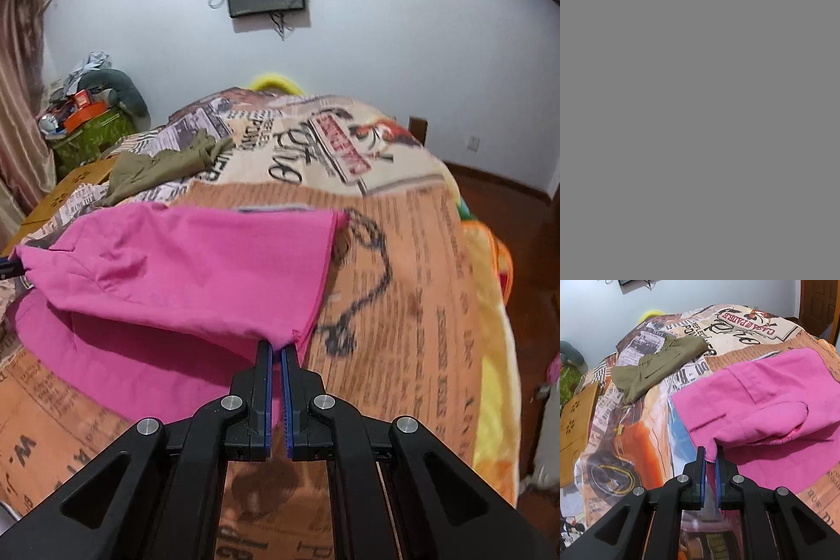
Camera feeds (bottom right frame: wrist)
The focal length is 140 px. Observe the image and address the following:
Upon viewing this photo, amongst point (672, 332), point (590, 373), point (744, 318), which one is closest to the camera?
point (744, 318)

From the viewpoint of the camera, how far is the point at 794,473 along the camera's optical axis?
0.383 feet

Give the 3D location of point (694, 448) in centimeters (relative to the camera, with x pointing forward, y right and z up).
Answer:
(17.7, -0.8, -3.6)

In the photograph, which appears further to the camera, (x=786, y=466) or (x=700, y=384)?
(x=700, y=384)

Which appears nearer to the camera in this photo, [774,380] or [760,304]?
[774,380]

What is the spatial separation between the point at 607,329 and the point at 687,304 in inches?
34.03

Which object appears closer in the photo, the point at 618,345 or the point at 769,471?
the point at 769,471

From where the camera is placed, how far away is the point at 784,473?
11.8 cm

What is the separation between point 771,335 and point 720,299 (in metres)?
1.293

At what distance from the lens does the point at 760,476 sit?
12.0 cm

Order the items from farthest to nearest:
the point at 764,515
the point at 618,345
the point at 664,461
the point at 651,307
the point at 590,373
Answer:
the point at 651,307
the point at 590,373
the point at 618,345
the point at 664,461
the point at 764,515

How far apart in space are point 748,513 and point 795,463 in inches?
4.23

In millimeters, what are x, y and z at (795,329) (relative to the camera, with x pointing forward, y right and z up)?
(358, 341, 326)

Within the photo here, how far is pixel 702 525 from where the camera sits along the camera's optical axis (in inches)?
4.60

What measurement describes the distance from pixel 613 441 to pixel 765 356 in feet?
1.431

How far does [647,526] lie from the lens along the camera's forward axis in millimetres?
56

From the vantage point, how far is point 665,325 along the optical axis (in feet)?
1.783

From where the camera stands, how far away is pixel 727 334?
405 millimetres

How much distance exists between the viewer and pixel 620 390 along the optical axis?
38.8 cm

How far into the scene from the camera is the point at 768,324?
415mm

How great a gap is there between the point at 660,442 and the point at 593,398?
1.750 ft

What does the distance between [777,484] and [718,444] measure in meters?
0.071

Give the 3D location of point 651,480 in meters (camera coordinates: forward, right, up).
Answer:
(0.205, -0.077, -0.095)
